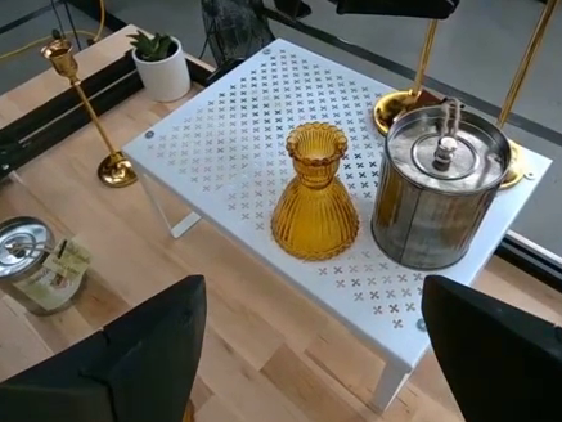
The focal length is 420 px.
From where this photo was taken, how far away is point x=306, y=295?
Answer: 30.9 cm.
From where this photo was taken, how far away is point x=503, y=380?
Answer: 7.3 cm.
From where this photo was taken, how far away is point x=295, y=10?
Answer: 27.6 cm.
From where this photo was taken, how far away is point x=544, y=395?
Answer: 6.4 cm.
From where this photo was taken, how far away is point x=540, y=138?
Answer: 179.6 cm.
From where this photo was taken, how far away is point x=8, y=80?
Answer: 239.9 cm.
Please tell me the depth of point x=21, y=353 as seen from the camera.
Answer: 44.8 cm.
